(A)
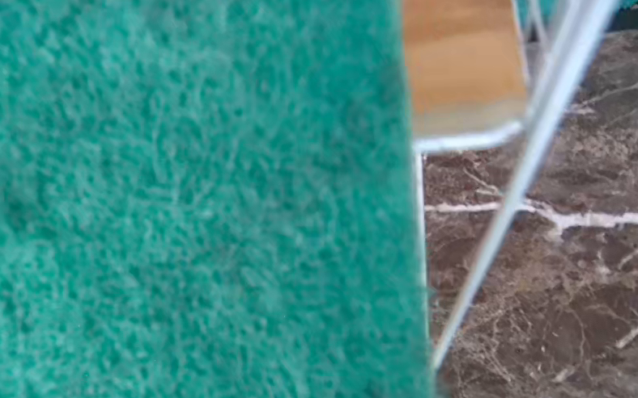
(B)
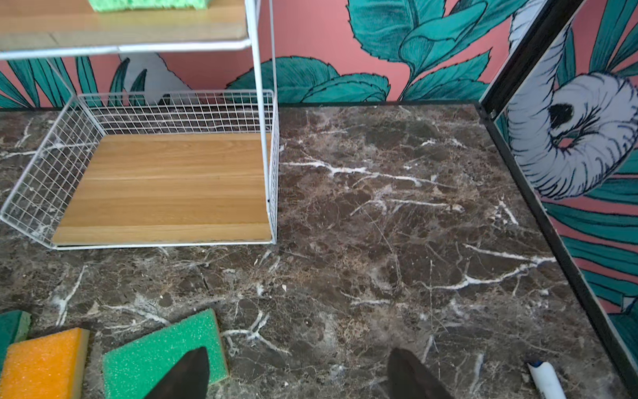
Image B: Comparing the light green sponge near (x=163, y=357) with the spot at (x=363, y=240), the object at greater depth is the spot at (x=363, y=240).
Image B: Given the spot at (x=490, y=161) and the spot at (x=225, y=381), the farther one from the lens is the spot at (x=490, y=161).
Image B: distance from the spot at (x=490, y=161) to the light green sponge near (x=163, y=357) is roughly 21.0 inches
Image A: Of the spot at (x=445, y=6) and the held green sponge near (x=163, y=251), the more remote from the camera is the spot at (x=445, y=6).
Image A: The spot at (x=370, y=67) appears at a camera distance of 2.7 inches.
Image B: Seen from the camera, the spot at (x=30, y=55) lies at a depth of 5.8 inches.
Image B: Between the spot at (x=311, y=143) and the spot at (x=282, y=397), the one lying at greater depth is the spot at (x=311, y=143).
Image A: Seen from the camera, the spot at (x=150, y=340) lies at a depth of 2.5 inches.
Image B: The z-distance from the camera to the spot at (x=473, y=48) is 19.8 inches.
